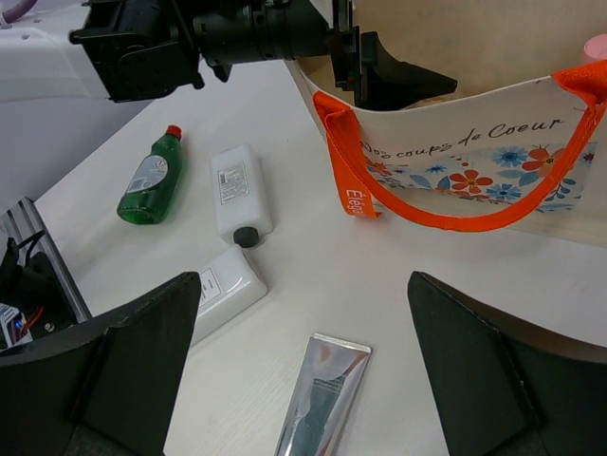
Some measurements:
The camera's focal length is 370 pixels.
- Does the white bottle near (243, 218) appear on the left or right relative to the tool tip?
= left
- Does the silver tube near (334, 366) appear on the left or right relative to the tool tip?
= right
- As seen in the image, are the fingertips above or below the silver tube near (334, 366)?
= above
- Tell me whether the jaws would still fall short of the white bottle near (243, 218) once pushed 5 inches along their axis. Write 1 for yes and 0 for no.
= 1
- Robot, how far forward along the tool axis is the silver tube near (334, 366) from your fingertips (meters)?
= 0.077
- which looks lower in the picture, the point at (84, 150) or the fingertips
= the fingertips
